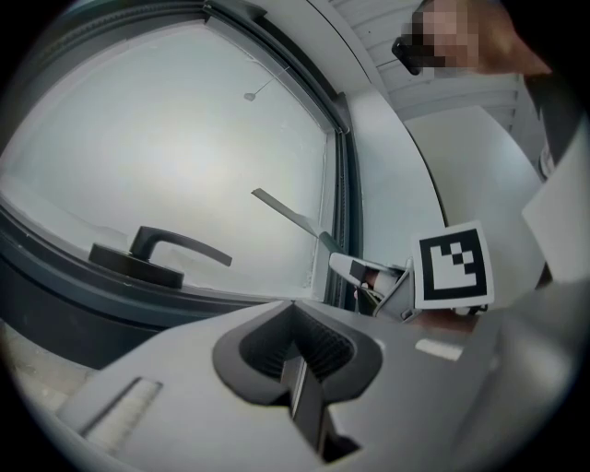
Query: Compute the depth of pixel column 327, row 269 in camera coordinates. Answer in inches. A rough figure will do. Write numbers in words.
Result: fifteen inches
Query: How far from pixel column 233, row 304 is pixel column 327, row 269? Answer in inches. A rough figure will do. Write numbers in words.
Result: eleven inches
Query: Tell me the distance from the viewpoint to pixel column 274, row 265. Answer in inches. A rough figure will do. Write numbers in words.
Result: eleven inches
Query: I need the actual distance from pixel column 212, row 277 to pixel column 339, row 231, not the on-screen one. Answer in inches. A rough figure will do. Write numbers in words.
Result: thirteen inches
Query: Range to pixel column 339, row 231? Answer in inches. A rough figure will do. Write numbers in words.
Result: fifteen inches
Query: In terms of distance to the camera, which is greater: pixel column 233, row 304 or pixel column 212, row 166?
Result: pixel column 212, row 166
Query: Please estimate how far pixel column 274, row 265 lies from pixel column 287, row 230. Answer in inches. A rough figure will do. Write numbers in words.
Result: four inches
